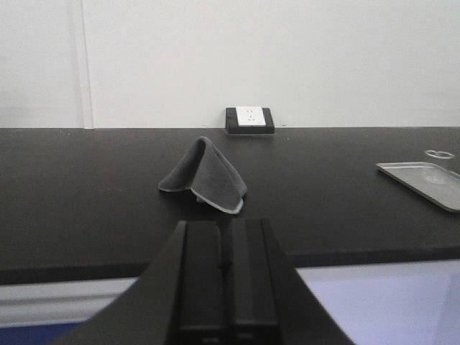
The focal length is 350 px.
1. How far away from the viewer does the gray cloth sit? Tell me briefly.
About 0.590 metres from the camera.
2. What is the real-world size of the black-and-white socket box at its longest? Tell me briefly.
0.147 metres end to end.
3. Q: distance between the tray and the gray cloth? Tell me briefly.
About 0.462 metres apart.
